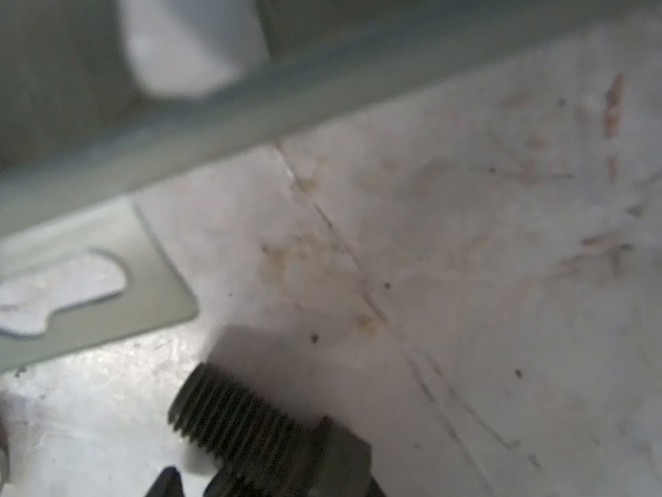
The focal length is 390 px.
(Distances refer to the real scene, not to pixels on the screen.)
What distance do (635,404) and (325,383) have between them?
6.3 centimetres

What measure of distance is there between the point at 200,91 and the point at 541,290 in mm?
75

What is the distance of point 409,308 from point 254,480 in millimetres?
47

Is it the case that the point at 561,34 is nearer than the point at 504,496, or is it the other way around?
the point at 561,34

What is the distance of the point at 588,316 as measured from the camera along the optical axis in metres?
0.086

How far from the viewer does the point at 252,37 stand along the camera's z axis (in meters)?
0.071

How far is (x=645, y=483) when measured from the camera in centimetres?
9.6

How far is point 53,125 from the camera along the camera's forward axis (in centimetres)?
7.3

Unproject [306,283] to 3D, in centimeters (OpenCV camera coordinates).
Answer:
(-0.6, 0.7, 8.4)

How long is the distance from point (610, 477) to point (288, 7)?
4.42 inches

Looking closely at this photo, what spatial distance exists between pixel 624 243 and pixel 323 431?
2.65 inches

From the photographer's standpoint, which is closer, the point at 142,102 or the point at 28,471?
the point at 142,102

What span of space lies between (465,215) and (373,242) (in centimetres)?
1.8

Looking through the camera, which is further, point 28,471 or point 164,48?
point 28,471

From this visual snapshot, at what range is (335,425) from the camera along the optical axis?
8.8 cm

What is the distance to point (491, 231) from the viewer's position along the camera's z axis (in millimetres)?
82

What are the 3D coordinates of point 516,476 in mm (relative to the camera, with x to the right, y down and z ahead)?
(41, 48, 96)

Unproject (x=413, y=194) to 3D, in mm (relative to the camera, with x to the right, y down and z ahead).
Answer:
(15, -10, 80)

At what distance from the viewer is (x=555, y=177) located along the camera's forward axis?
80mm

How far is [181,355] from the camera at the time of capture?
8.8cm

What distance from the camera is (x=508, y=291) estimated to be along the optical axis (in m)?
0.085
